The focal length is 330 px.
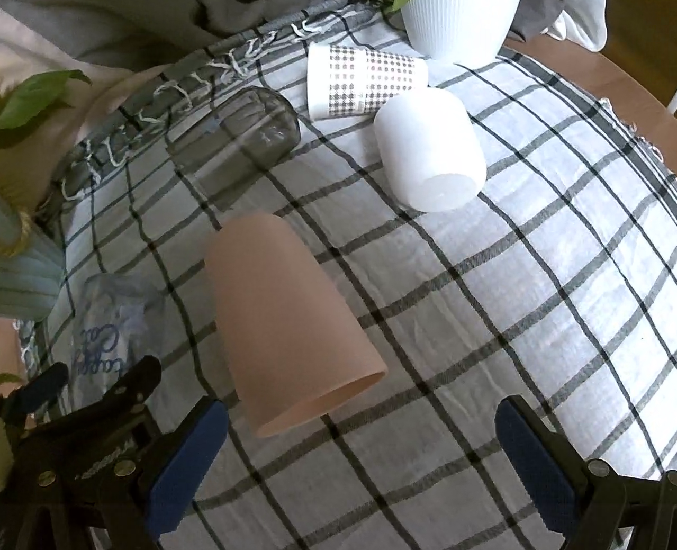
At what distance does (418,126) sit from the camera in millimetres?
180

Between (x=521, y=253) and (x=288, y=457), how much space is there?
8.00 inches

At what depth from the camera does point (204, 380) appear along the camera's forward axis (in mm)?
203

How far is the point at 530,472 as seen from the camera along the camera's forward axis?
6.9 cm

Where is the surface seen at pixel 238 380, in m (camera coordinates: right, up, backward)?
(-0.047, -0.048, -0.142)

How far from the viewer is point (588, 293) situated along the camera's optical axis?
0.179 meters

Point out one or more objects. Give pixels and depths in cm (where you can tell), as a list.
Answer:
- pink cup (287, 327): 13.9 cm
- white cup (430, 147): 17.5 cm
- patterned paper cup (361, 79): 21.9 cm
- dark clear glass (244, 134)

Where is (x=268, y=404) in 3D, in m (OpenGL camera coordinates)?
(-0.030, -0.053, -0.126)

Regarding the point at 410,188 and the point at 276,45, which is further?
the point at 276,45

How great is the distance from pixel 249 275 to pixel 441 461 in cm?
14.9

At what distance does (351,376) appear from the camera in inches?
5.02

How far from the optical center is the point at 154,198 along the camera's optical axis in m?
0.279

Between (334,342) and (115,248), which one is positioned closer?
(334,342)

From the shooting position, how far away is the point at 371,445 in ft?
0.563

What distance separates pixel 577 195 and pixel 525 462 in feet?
0.749

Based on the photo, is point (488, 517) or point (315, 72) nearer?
point (488, 517)

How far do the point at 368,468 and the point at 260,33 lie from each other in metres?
0.452

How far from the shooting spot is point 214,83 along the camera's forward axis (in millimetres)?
328
